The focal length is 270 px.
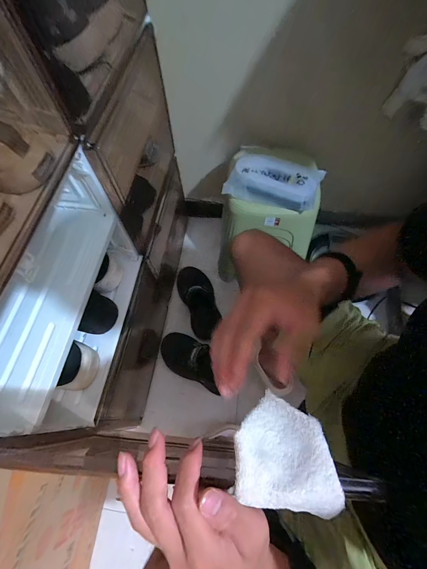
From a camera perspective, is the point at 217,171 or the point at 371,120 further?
the point at 217,171

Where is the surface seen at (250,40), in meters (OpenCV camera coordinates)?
(0.067, -0.439, 0.477)

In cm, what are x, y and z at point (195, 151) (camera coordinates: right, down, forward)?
(-6.2, -46.8, 93.1)

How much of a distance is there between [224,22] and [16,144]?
1.286 feet

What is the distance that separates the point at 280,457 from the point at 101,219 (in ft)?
1.697

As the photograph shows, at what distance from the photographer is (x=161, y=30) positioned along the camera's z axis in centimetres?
58.0

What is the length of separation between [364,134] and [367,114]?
0.097 metres

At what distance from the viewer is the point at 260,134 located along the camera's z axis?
83.5cm

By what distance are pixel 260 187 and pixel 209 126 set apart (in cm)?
28.8

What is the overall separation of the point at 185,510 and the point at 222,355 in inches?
4.67

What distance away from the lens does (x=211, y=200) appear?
3.753 feet

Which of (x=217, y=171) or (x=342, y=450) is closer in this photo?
(x=342, y=450)

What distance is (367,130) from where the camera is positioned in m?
0.805

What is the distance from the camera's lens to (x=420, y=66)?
1.931ft

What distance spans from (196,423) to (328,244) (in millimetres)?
865

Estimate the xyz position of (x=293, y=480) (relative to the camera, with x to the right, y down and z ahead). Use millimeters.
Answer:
(65, 158, 215)

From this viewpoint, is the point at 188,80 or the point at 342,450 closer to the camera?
the point at 342,450

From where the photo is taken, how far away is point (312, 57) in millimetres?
514

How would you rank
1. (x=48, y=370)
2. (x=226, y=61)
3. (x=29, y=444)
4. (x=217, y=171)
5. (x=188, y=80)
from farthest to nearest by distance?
(x=217, y=171) → (x=188, y=80) → (x=226, y=61) → (x=48, y=370) → (x=29, y=444)

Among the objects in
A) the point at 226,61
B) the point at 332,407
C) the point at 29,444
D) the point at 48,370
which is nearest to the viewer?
the point at 29,444

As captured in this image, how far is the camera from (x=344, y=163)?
0.950 meters

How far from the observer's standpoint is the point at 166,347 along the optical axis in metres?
0.929

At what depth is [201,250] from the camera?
1.211 meters
